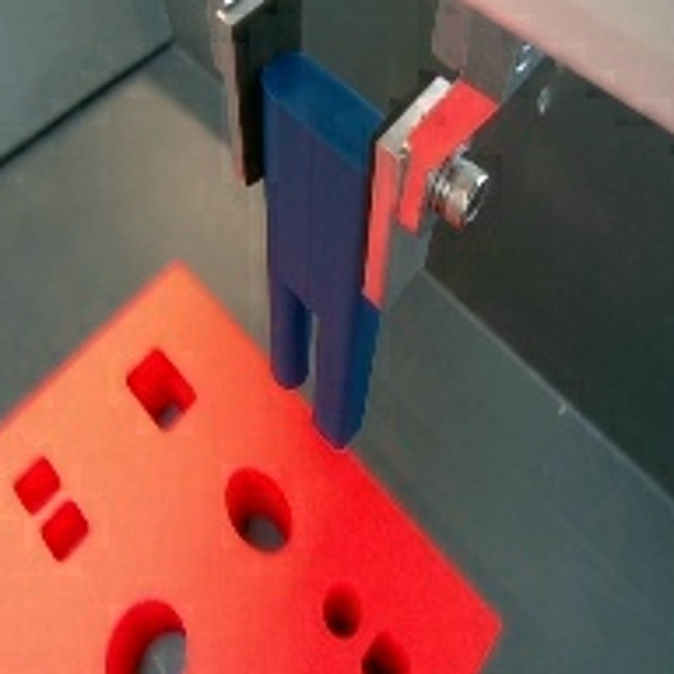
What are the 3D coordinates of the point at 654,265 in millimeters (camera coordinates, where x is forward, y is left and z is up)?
(289, -161, 28)

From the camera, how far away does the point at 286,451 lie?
0.915 feet

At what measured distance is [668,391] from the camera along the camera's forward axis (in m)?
0.313

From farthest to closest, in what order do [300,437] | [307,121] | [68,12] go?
[68,12] > [300,437] > [307,121]

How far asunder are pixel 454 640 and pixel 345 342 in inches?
5.66

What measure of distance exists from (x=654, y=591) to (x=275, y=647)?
0.214 meters

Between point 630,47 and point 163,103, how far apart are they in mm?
449

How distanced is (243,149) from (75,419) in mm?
186

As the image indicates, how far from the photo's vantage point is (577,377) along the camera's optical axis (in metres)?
0.349

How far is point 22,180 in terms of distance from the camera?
0.409 metres

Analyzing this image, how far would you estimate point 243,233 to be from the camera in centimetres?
40.2

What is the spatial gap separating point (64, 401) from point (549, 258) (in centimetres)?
27.8

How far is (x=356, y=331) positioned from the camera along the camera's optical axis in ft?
0.510

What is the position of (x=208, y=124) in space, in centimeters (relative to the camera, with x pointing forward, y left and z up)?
(45.0, 10.8, 13.4)

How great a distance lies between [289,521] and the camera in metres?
0.274

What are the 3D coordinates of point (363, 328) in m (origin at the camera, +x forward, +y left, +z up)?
(0.157, -0.007, 0.002)

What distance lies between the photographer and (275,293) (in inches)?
7.01

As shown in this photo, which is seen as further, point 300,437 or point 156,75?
point 156,75

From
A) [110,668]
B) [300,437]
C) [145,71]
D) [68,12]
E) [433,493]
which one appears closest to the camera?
[110,668]

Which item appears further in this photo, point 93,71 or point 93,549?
point 93,71

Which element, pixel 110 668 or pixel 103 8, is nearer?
pixel 110 668

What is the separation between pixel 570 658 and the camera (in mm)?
295

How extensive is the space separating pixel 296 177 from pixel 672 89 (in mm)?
88
